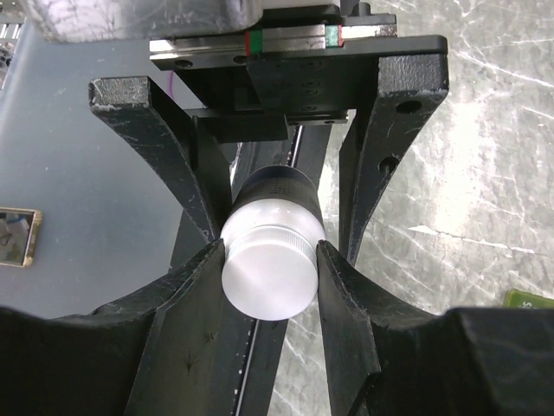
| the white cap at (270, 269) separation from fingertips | 18mm |
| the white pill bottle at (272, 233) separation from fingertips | 17mm |
